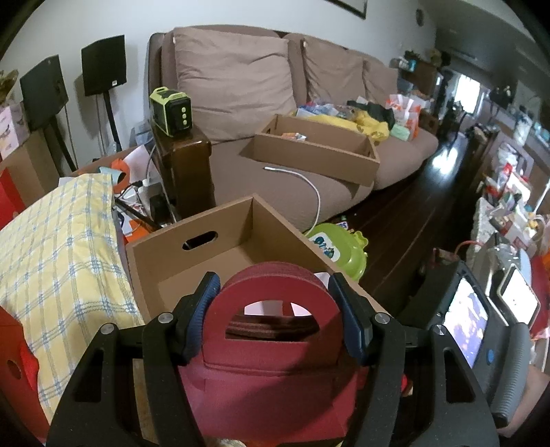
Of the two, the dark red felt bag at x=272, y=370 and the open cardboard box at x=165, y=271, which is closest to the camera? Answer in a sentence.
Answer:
The dark red felt bag is in front.
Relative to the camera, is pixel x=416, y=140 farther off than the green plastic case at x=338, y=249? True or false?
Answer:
True.
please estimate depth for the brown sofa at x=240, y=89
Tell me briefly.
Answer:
68.5 cm from the camera.
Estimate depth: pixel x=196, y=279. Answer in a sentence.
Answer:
I'd estimate 36.8 cm.
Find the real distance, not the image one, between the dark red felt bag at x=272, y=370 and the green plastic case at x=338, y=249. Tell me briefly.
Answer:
About 48.8 cm.
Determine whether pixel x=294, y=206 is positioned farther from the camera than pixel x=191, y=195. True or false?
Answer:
True.
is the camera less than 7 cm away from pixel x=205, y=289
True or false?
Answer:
False.
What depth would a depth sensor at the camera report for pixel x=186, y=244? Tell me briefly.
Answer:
Maybe 35.9 cm.
